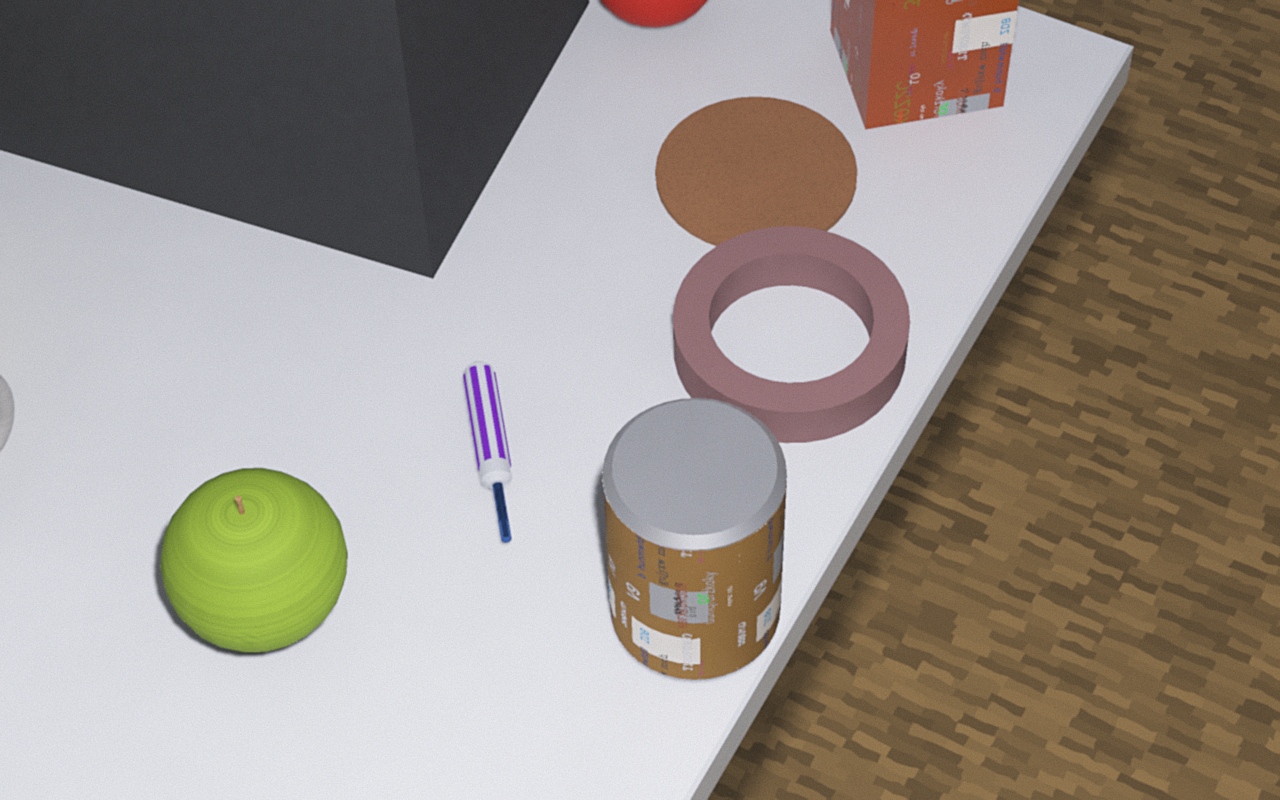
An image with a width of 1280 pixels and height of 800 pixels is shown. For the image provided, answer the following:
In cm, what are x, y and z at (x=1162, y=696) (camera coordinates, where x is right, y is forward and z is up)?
(43.8, 207.9, -24.9)

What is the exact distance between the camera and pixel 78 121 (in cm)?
120.2

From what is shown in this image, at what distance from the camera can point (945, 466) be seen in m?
2.224

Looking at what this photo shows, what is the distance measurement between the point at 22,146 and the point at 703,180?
340 millimetres

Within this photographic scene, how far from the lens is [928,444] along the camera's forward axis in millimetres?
2238

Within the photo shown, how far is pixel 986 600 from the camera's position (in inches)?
84.21

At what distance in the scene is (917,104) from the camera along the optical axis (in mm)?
1236

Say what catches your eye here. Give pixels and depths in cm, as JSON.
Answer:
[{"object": "screwdriver", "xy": [489, 436], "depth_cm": 111.8}, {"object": "can", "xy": [695, 537], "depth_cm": 97.0}]

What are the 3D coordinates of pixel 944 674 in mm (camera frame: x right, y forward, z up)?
(257, 2096, -232)

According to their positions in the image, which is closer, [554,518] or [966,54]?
[554,518]

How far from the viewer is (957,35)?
47.33 inches

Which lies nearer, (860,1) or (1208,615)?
(860,1)

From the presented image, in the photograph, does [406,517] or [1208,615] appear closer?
[406,517]

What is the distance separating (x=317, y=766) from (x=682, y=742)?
0.153 metres

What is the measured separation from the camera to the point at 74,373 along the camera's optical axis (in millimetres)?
1163

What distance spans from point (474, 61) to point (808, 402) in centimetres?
22.6

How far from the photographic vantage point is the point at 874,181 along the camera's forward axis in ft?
4.014

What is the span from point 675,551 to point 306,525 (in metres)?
0.163
